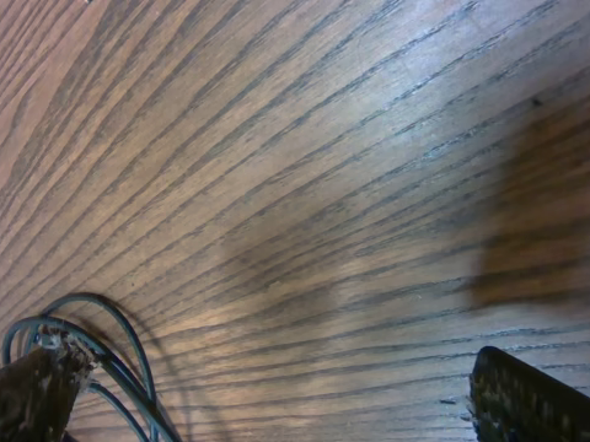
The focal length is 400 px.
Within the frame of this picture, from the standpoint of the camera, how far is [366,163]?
115 mm

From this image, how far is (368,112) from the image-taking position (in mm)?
111

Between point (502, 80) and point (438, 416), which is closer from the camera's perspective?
point (502, 80)

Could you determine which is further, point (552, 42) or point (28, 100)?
point (28, 100)

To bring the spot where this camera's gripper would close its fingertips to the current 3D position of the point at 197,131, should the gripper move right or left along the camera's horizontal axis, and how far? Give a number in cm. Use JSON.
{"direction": "left", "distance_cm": 3.0}

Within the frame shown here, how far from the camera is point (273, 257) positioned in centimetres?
13.7

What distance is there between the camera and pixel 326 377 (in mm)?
141

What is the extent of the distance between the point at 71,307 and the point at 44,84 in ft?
0.354

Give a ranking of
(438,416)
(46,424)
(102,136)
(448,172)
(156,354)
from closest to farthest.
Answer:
1. (46,424)
2. (448,172)
3. (438,416)
4. (102,136)
5. (156,354)

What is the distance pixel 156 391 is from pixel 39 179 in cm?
11.3

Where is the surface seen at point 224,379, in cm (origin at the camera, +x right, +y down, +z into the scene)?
(-2.9, 6.6, 16.4)

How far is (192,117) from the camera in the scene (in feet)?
0.445

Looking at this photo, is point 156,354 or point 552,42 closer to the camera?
point 552,42

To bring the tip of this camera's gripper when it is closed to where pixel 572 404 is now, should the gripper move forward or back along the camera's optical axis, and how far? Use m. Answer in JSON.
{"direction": "back", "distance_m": 0.028}

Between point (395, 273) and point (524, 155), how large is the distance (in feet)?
0.152

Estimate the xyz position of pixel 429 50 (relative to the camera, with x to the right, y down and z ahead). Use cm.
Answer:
(3.4, -4.3, 10.0)

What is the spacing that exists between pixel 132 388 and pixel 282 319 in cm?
9.8

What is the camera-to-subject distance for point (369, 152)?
114 mm

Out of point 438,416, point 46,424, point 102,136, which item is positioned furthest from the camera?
point 102,136

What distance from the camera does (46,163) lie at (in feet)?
0.576

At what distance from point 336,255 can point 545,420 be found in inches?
2.68

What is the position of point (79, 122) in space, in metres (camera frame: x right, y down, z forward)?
(-0.089, -0.041, 0.160)

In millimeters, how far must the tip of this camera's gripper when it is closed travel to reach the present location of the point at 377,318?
43

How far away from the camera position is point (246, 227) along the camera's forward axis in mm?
138

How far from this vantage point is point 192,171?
0.142 m

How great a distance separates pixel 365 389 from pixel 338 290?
3.7cm

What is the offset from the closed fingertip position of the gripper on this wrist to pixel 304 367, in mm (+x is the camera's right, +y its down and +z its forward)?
(7, 19, 49)
